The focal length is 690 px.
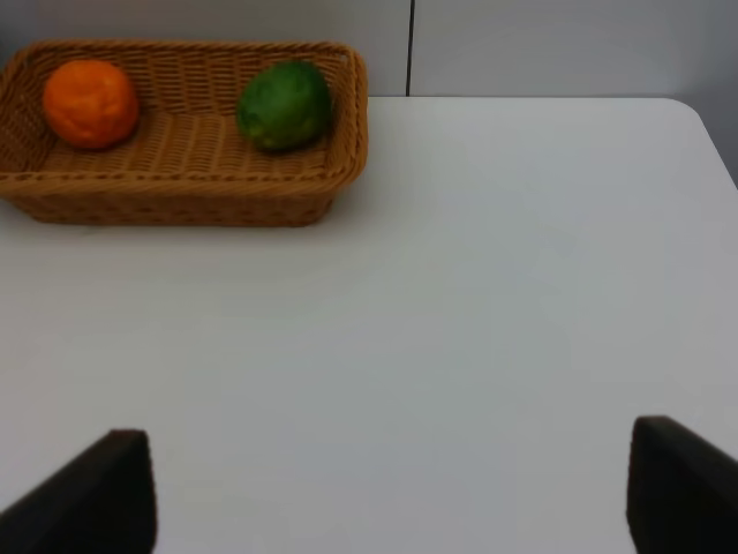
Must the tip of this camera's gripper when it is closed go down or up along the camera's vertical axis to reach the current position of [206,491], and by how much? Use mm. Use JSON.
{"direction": "down", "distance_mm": 92}

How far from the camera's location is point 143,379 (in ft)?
1.532

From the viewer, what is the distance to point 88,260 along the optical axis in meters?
0.548

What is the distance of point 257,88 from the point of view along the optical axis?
59.6 cm

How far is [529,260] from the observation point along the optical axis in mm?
552

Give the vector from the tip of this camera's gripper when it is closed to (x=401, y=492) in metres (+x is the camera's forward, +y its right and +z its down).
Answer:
(0.290, 0.016, 0.093)

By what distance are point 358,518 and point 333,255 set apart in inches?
8.73

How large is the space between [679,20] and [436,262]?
0.356 m

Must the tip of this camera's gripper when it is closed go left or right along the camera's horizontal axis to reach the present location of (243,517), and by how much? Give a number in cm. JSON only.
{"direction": "left", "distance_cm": 7.4}

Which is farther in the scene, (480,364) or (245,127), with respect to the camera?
(245,127)

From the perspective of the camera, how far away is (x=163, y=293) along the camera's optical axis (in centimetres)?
52.3

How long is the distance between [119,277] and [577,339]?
0.343 metres

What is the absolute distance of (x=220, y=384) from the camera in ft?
1.521

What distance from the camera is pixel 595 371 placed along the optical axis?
47.4 cm

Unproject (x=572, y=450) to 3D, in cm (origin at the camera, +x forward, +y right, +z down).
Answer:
(43.0, 12.7, 10.4)

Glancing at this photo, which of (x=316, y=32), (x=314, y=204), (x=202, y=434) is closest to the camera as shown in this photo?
(x=202, y=434)

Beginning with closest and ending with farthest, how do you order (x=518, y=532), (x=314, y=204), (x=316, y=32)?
(x=518, y=532)
(x=314, y=204)
(x=316, y=32)

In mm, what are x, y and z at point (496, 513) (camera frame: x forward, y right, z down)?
(402, 75, 133)

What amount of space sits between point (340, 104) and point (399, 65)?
10.3 centimetres

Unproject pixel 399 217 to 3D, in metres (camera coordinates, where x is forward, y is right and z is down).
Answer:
(0.589, 0.028, -0.055)

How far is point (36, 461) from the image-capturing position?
423 mm

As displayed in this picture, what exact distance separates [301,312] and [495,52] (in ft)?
1.157

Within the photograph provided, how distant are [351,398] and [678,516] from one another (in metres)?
0.355

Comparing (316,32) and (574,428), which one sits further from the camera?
(316,32)

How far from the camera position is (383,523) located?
15.60 inches

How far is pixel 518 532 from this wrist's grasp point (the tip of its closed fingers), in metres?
0.306

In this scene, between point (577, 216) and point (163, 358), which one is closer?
point (163, 358)
